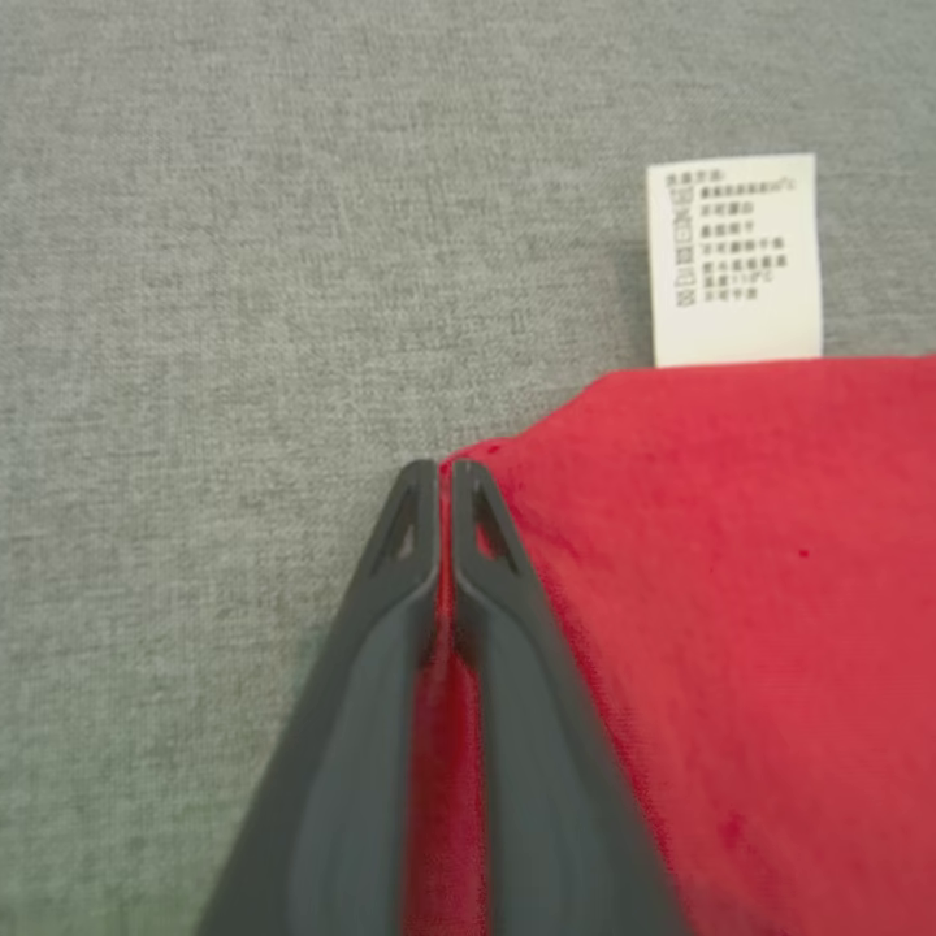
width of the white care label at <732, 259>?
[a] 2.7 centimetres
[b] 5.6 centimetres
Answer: a
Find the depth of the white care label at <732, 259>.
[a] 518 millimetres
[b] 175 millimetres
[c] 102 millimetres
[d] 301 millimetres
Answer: c
